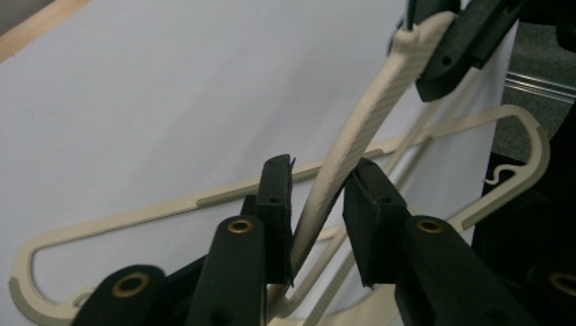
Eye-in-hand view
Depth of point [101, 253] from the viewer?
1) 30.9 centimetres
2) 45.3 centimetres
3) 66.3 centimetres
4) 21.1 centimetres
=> 4
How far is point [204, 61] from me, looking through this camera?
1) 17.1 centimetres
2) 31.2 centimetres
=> 2
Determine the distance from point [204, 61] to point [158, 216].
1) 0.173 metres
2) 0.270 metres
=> 1
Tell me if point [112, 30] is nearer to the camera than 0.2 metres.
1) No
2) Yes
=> 1
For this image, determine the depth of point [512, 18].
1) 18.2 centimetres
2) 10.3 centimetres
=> 2
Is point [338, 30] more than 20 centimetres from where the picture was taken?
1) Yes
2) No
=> 1
